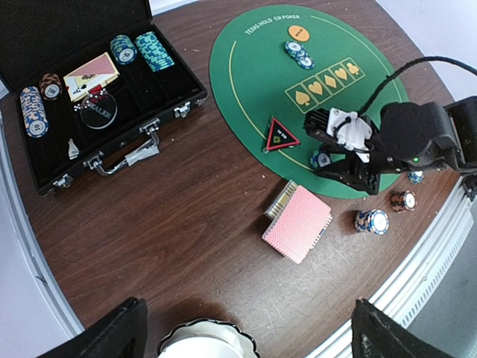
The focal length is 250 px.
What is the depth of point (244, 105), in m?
0.410
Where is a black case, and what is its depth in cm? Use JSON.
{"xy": [48, 36], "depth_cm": 27.8}
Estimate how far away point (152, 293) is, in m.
0.319
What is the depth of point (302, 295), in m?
0.361
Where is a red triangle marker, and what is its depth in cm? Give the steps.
Location: (280, 137)
Opposite edges: (268, 134), (299, 142)
Apparent size = √((299 - 268)² + (142 - 134)²) = 32 px
Real size ≈ 5.4 cm
Distance from the camera = focal length × real size / apparent size = 250 × 5.4 / 32 = 42.2 cm
